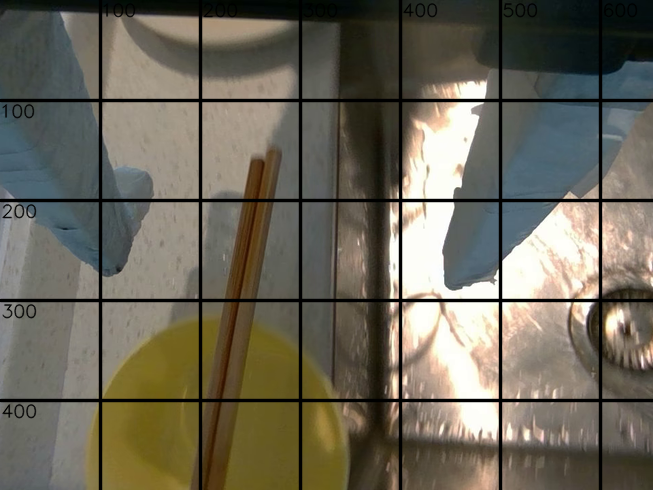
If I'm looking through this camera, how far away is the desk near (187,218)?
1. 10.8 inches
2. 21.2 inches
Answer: 1
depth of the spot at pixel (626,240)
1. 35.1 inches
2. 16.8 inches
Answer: 2
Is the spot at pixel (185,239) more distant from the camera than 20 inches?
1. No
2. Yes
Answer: 1
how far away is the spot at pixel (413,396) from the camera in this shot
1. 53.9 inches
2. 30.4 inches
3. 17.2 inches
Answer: 3
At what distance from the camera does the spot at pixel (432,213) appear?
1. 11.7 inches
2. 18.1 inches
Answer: 2
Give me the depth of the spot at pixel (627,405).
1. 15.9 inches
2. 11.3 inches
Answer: 1
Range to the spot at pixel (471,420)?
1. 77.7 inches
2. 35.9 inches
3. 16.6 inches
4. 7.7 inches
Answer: 3
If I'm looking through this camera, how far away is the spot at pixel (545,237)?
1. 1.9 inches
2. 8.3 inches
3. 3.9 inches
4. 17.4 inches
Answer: 4
